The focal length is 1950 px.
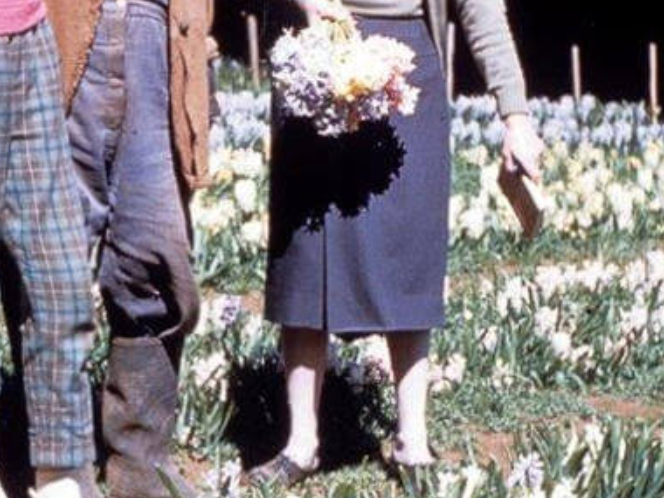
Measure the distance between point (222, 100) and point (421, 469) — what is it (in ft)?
20.9

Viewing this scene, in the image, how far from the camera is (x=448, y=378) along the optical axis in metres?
5.62

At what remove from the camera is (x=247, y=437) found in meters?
5.20

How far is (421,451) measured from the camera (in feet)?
15.7

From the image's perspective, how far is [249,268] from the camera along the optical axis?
7462mm

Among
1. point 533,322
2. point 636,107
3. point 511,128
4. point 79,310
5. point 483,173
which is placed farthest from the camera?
point 636,107

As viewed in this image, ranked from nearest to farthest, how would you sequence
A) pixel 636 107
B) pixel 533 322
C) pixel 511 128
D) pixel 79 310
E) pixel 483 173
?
pixel 79 310, pixel 511 128, pixel 533 322, pixel 483 173, pixel 636 107

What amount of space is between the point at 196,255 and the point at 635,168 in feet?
11.5

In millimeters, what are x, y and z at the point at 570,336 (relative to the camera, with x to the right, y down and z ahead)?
(741, 271, 6080)

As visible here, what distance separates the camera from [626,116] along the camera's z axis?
11.8 m

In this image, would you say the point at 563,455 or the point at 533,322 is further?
the point at 533,322

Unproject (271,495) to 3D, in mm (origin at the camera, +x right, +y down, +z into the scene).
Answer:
(-132, 538, 4291)

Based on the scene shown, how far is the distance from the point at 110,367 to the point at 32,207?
26.7 inches

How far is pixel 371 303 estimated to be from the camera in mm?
4681

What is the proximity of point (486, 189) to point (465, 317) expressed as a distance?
2378mm

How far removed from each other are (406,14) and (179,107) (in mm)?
698

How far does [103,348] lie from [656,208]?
4.53 metres

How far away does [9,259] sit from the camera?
3.98 metres

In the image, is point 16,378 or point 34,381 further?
point 16,378

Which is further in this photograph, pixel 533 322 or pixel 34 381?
pixel 533 322

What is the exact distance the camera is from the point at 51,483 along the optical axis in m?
4.06

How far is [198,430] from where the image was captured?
5.05 metres

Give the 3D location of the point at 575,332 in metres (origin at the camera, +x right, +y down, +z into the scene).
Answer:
(0.78, 0.27, 6.24)
